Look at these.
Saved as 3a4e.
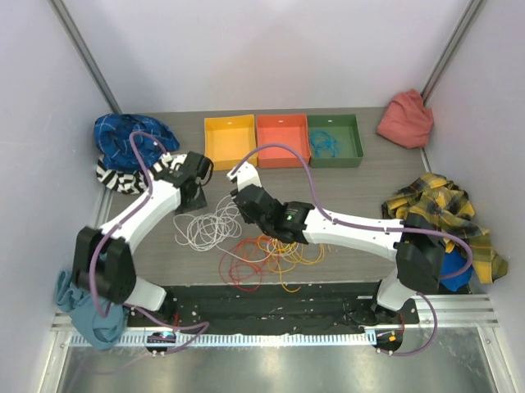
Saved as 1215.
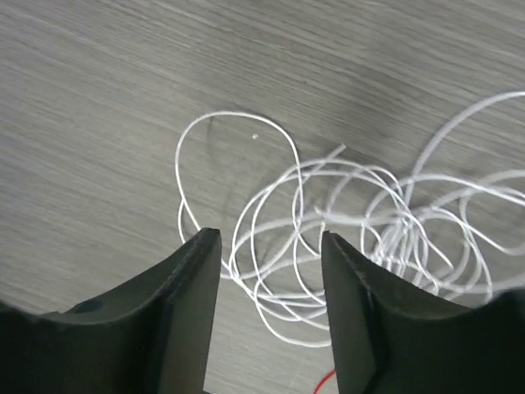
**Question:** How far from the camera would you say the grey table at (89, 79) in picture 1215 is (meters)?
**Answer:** about 0.228 m

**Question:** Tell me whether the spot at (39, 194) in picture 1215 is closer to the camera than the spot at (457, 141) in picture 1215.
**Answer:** no

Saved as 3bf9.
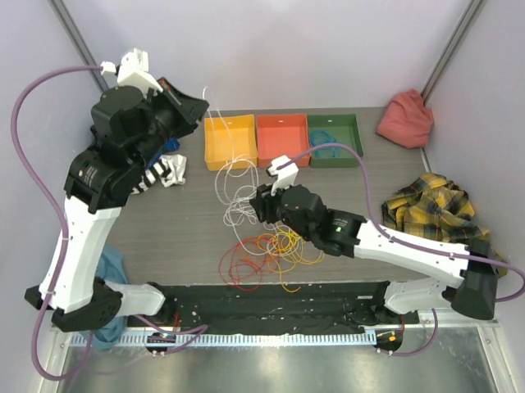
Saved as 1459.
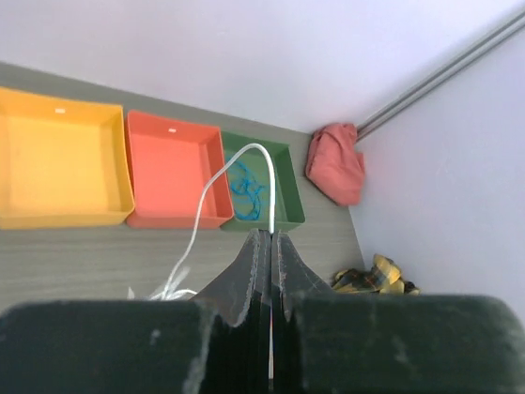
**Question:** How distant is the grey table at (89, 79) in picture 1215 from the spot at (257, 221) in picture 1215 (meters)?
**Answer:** about 0.137 m

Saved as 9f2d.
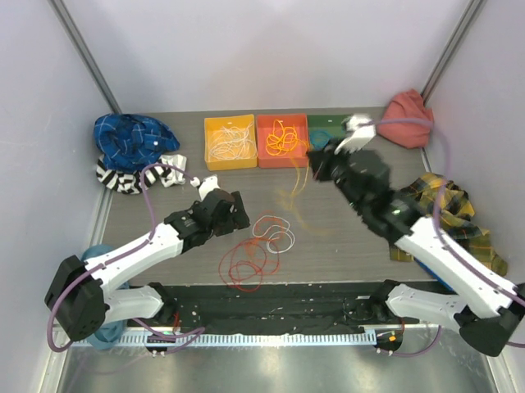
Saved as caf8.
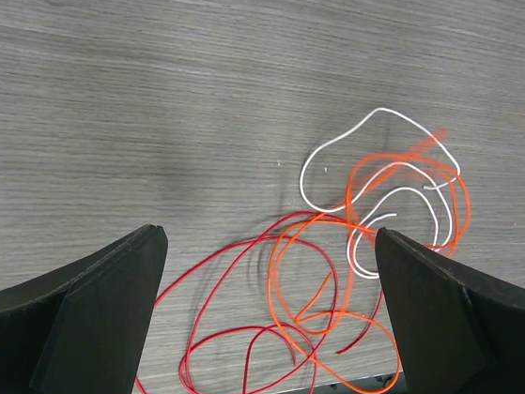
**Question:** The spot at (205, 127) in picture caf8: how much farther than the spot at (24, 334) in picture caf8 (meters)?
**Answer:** about 0.152 m

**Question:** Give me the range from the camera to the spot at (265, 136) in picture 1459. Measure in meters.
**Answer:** about 0.927 m

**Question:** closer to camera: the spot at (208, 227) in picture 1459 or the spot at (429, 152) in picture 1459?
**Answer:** the spot at (208, 227) in picture 1459

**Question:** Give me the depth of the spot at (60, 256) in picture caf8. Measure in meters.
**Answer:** about 0.210 m

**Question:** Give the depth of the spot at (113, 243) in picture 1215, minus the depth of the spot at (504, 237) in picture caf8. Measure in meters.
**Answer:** -0.053 m

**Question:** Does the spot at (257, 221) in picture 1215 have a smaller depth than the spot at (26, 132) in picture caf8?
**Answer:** no

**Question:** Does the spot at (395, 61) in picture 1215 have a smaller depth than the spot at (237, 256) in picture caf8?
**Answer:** yes

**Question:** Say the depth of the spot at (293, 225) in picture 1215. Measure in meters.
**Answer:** about 0.242 m

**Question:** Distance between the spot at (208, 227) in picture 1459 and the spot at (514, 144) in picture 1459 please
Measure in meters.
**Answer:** about 0.635 m

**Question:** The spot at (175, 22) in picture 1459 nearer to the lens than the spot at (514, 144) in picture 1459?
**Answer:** yes

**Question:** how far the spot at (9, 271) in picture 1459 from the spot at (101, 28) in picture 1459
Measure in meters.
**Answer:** about 0.394 m

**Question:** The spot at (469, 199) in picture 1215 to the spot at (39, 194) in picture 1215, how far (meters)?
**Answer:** about 0.286 m

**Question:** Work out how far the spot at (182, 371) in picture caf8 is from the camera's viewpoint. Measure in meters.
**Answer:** about 0.248 m

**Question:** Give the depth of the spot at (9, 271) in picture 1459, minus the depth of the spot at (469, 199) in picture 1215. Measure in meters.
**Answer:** 0.296 m

